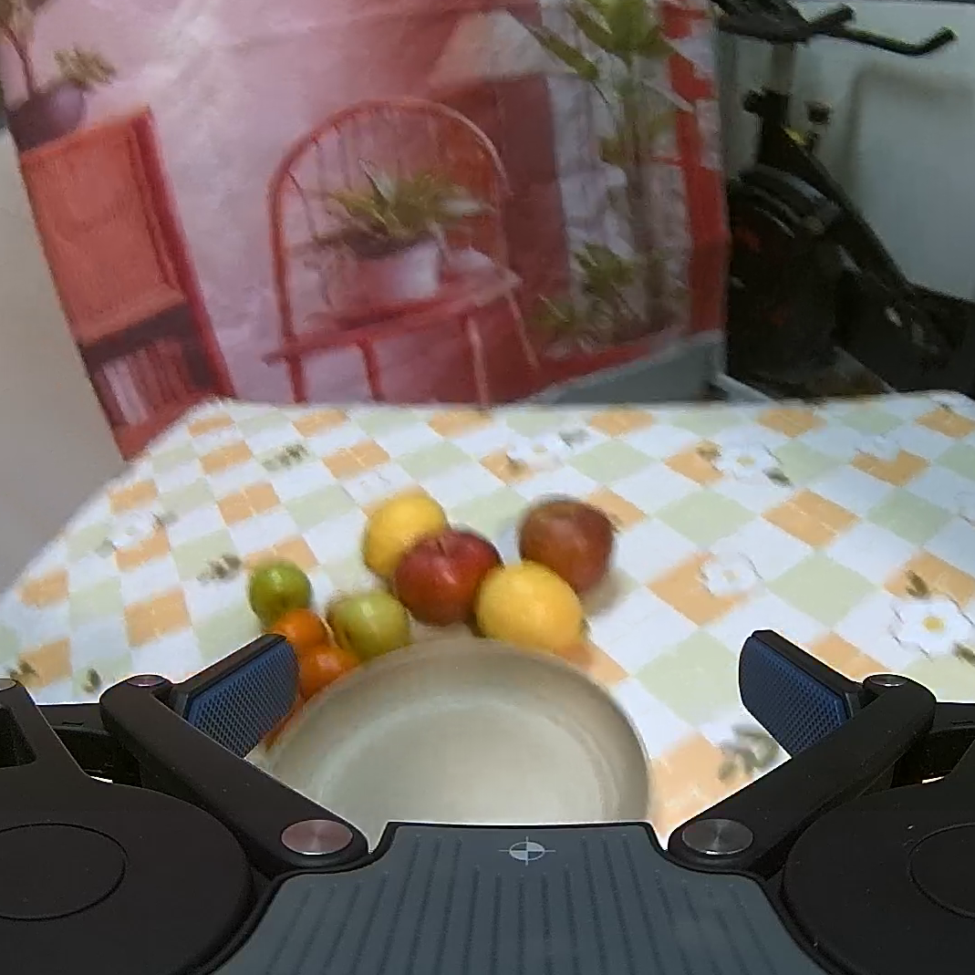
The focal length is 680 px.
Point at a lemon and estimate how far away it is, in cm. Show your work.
Position in the image: (405, 517)
Opposite edges: (363, 560), (432, 499)
Span in the image = √((432 - 363)² + (560 - 499)²) = 92 px
True span ≈ 6.3 cm
Distance from the camera = focal length × true span / span in the image = 680 × 6.3 / 92 = 46.6 cm
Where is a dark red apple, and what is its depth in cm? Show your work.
Position in the image: (562, 534)
Opposite edges: (527, 513), (610, 564)
Span in the image = √((610 - 527)² + (564 - 513)²) = 97 px
True span ≈ 5.9 cm
Distance from the camera = focal length × true span / span in the image = 680 × 5.9 / 97 = 41.4 cm
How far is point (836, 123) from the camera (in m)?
1.321
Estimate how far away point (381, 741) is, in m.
0.347
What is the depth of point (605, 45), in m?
1.036
